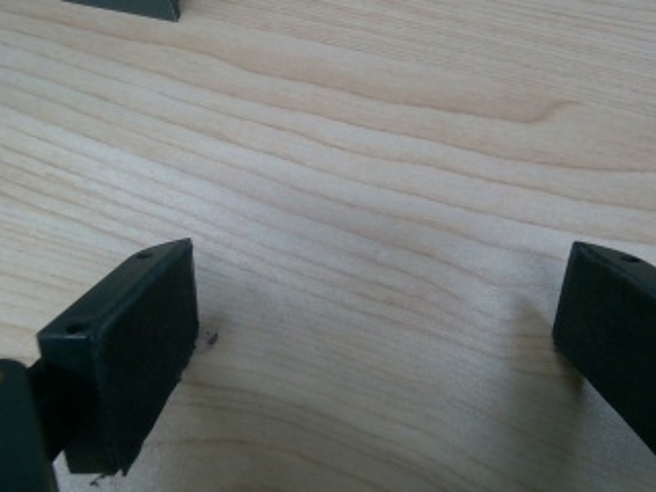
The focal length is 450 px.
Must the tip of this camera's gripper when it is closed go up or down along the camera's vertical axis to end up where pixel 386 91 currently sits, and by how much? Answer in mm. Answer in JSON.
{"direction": "up", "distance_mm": 54}

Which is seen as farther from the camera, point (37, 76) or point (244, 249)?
point (37, 76)

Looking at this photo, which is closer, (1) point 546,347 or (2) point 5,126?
(1) point 546,347

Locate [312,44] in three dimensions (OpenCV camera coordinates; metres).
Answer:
(-0.005, -0.067, 0.148)

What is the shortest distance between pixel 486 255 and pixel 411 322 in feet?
0.088

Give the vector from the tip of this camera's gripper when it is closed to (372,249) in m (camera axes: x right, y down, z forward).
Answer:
(0.001, -0.006, 0.000)

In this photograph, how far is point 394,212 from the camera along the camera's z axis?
0.118 metres

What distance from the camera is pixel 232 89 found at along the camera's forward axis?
0.139m

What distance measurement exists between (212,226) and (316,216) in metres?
0.027

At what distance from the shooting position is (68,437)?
0.062 metres

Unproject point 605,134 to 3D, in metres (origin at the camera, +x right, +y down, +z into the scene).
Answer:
(0.081, -0.033, 0.128)

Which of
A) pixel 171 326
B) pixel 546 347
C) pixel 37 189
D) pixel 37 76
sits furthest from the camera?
pixel 37 76

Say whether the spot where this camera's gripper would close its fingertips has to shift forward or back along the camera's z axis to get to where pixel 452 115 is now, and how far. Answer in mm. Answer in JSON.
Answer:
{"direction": "forward", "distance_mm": 20}

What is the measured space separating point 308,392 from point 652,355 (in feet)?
0.208

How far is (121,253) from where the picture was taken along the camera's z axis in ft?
0.372

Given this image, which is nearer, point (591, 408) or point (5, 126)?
point (591, 408)

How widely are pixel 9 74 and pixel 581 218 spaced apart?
0.178 meters

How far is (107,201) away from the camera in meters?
0.121

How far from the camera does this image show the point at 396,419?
94mm

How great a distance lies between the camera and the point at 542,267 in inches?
4.32

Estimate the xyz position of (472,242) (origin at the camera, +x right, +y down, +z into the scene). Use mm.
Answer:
(37, -1, 113)

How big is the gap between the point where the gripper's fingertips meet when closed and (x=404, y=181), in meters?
0.028

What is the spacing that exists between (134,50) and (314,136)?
2.82 inches

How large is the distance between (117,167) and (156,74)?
0.037 meters

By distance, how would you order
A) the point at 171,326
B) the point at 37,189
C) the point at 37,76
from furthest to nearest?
1. the point at 37,76
2. the point at 37,189
3. the point at 171,326

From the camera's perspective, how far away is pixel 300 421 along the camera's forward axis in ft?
0.310

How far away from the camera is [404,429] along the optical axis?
0.306 ft
